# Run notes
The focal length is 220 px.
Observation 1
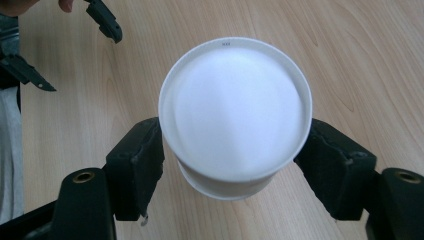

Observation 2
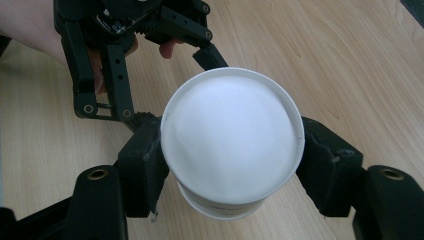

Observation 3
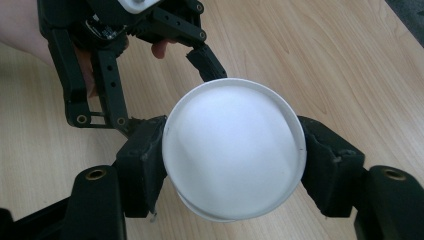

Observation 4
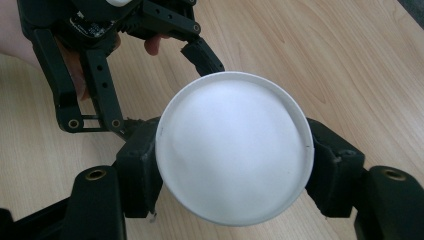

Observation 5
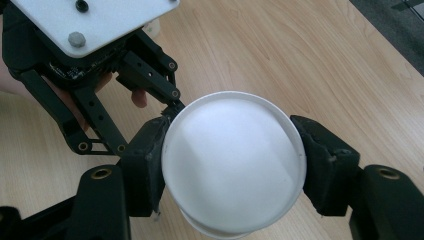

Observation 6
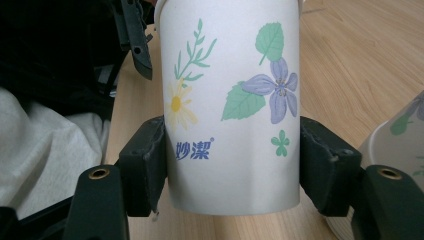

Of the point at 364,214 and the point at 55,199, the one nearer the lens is the point at 364,214.
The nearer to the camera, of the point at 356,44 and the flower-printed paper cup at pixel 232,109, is the flower-printed paper cup at pixel 232,109.
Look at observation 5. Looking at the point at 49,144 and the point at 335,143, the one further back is the point at 49,144.
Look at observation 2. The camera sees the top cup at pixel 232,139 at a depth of 0.081 meters.
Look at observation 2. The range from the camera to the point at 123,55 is 0.146 meters.
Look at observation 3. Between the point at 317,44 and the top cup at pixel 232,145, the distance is 0.295 meters.
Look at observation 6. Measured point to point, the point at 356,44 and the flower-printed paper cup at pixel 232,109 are 0.371 meters apart.
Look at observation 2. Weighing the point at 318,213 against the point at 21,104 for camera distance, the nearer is the point at 318,213.
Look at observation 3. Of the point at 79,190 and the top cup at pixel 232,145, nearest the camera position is the point at 79,190.
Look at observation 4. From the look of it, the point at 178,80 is 0.280 meters from the camera.
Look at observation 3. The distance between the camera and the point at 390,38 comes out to 0.319 meters.
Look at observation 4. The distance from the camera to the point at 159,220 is 0.231 meters.
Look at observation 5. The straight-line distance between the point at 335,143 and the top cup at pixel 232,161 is 0.036 meters.
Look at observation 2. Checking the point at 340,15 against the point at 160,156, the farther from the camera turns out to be the point at 340,15.
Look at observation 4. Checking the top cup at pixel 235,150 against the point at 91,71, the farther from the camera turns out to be the point at 91,71.
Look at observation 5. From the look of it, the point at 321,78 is 0.319 meters from the camera.
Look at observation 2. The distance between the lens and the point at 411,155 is 0.256 meters.
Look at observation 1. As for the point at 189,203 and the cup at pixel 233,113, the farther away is the point at 189,203.
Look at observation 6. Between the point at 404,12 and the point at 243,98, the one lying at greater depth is the point at 404,12.
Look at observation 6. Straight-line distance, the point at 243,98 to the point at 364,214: 0.049 meters.
